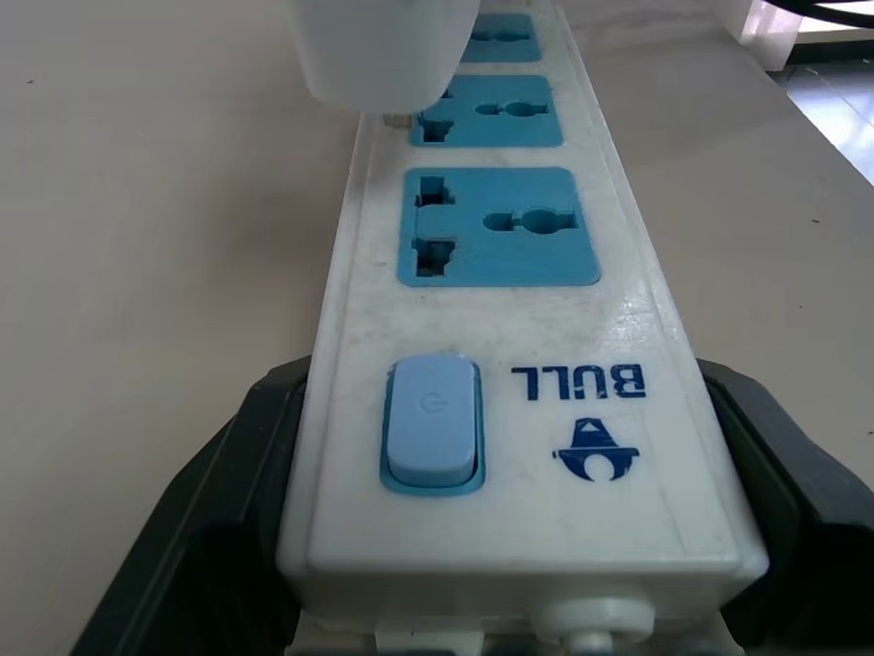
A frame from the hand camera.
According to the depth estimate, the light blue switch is 6.5 cm from the camera.
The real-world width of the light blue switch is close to 1.1 cm.
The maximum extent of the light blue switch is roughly 1.7 cm.
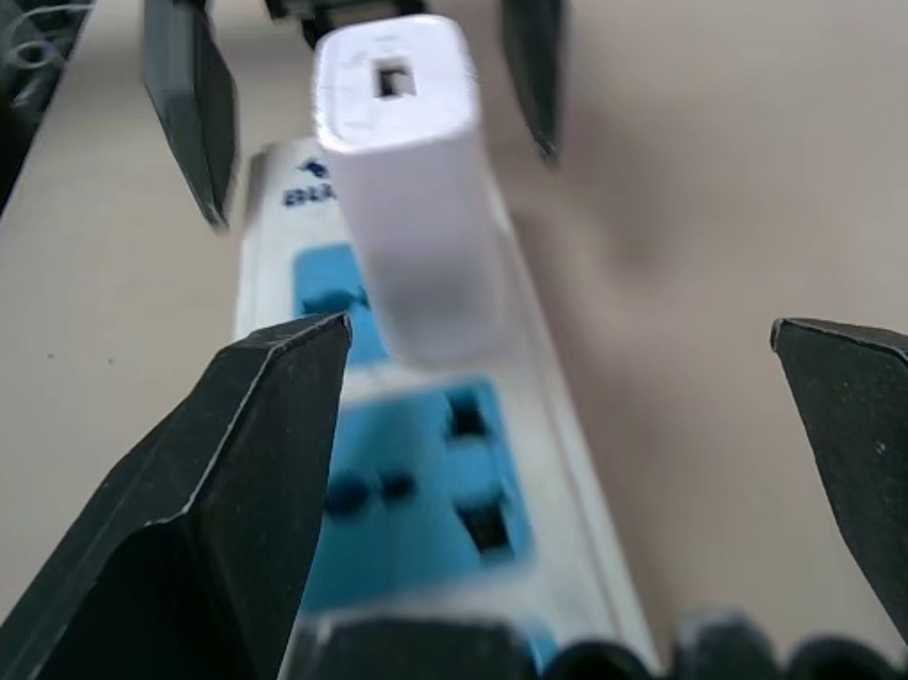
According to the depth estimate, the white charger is 12.5 cm from the camera.
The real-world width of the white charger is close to 2.5 cm.
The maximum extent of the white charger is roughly 6.7 cm.
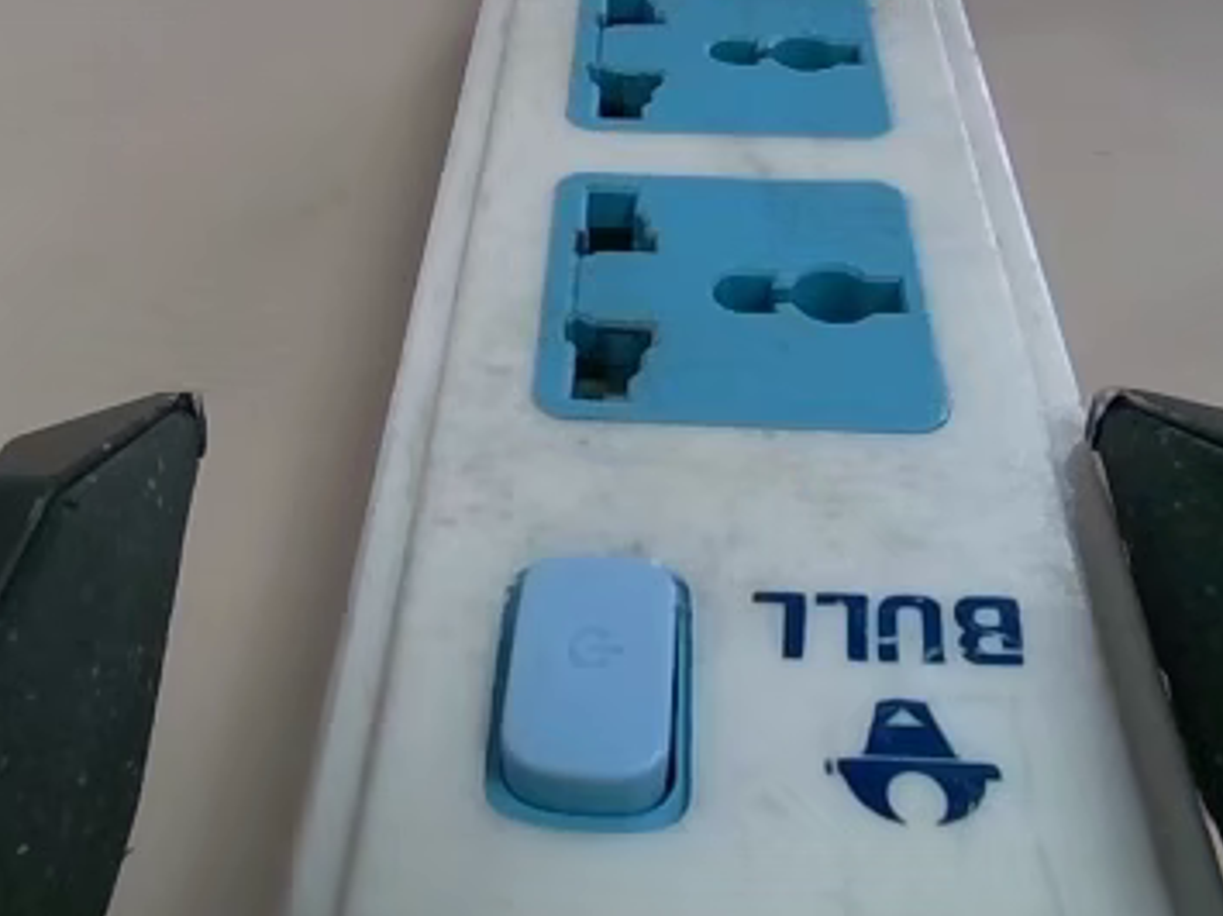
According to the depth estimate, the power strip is 8.1 cm from the camera.
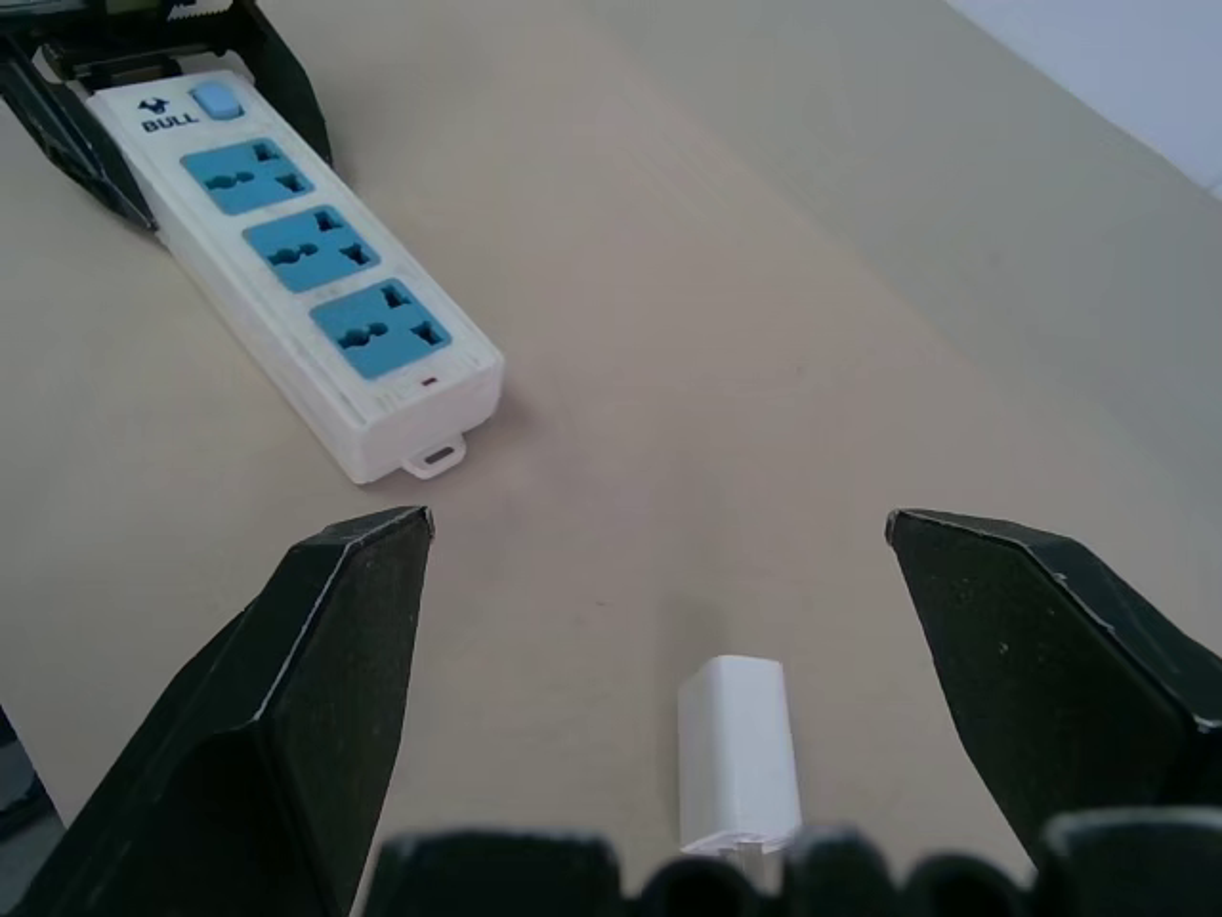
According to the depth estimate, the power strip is 22.7 cm from the camera.
